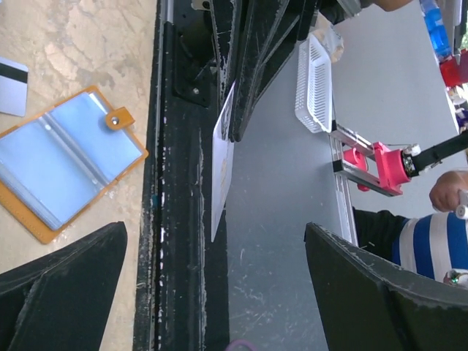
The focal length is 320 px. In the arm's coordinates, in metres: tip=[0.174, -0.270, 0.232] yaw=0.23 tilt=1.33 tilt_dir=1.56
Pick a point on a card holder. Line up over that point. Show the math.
Card holder: pixel (50, 164)
Where the gripper would land: (57, 267)
Error right in the image ≈ -0.027 m
Error up in the image ≈ 0.094 m
Image right, in the arm's axes = (cos(yaw), sin(yaw)) = (cos(0.23), sin(0.23)) = (0.974, 0.228)
Image up, in the arm's axes = (-sin(yaw), cos(yaw)) = (-0.228, 0.974)
Move = error right × image right + error up × image up = -0.027 × (0.974, 0.228) + 0.094 × (-0.228, 0.974) = (-0.048, 0.085) m
Goal = tip + move = (0.174, -0.270) + (-0.048, 0.085) = (0.126, -0.185) m
Distance to move = √((-0.048)² + 0.085²) = 0.098 m
Lined up already (within 0.02 m)? 0.098 ≥ 0.02, so no
